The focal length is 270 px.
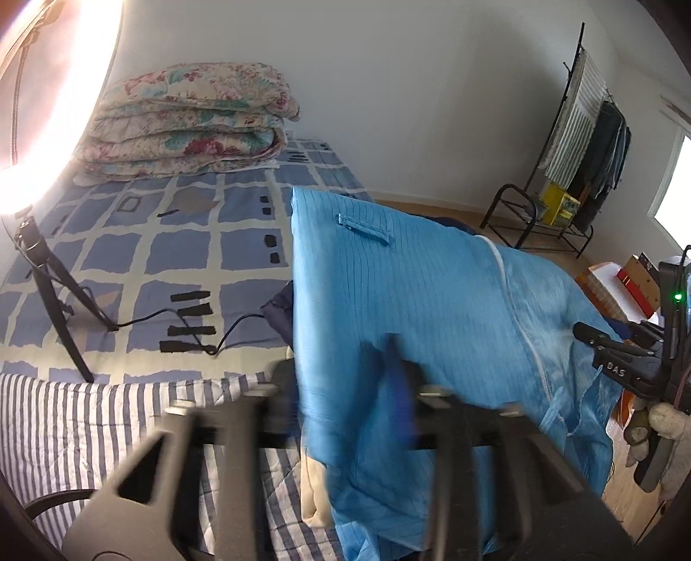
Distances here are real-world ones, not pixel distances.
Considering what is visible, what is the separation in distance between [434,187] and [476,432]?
1619mm

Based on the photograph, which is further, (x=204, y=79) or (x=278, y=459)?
(x=204, y=79)

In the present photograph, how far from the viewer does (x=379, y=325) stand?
133 millimetres

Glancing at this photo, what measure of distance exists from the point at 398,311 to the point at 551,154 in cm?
188.9

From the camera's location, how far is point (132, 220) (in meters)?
0.428

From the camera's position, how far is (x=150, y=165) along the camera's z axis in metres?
0.550

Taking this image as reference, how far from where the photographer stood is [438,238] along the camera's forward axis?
189mm

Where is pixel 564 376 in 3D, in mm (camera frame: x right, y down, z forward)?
(174, 83, 147)

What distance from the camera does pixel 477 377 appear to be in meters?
0.141

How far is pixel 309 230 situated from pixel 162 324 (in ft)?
0.968

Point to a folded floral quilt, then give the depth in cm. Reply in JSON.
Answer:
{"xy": [185, 121], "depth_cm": 49.3}

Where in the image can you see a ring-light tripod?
[47,276]

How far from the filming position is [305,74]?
0.879 meters

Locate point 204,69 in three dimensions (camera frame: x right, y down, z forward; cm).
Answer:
(-34.6, -49.6, 44.0)

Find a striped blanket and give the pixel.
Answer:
(86, 414)

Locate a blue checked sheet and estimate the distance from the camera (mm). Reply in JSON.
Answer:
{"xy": [181, 241], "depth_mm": 425}

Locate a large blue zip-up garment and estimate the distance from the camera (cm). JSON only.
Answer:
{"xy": [414, 293], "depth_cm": 15.7}

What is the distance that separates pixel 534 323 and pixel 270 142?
76.5 cm

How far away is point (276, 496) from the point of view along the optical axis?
180 millimetres

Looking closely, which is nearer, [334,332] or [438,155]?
[334,332]

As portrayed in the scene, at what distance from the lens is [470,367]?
14.5 centimetres

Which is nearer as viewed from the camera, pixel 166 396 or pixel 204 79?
pixel 166 396
